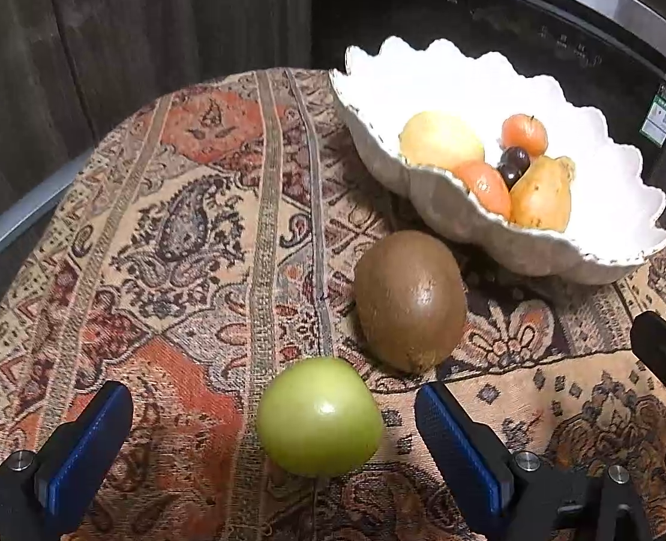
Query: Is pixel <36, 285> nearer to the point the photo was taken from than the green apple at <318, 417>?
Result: No
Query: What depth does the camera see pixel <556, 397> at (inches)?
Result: 6.8 inches
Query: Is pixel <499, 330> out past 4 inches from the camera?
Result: Yes
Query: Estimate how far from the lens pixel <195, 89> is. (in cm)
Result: 34.6 centimeters
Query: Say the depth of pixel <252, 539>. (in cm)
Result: 11.8 centimeters
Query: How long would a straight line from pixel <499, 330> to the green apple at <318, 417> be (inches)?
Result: 5.1 inches
